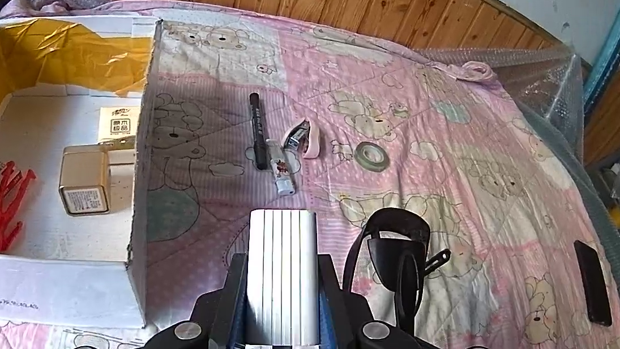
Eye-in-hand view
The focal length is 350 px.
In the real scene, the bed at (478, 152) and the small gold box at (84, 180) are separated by 61.4 cm, point to point.
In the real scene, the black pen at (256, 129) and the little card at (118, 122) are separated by 16.8 cm, point to point.
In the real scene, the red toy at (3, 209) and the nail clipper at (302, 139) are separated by 36.0 cm, point to point.
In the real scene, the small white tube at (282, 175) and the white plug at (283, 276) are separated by 30.0 cm, point to point.
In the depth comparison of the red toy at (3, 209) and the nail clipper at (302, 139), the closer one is the red toy.
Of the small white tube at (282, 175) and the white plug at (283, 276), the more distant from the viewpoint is the small white tube.
